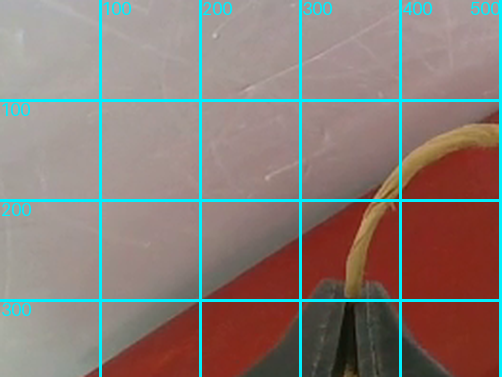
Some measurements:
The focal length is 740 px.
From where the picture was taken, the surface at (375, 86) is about 35.6 centimetres away.
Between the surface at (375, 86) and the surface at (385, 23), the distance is 3.9 centimetres.
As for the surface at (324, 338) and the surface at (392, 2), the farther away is the surface at (392, 2).
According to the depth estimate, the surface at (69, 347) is 41.4 centimetres from the camera.
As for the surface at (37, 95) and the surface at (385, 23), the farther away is the surface at (385, 23).
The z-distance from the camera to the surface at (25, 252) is 34.1 centimetres.
